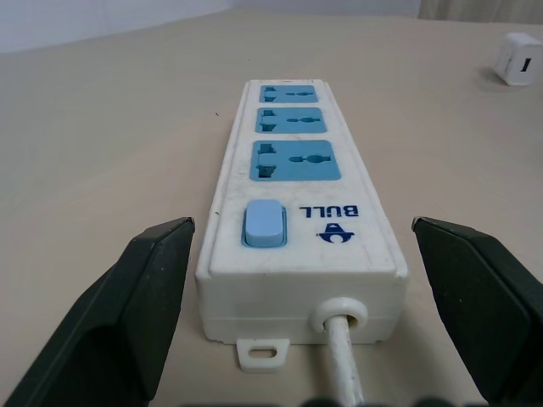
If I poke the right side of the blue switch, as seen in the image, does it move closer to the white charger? no
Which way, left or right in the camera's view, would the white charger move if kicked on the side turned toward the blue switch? right
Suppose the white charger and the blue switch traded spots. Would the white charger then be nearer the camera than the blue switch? yes
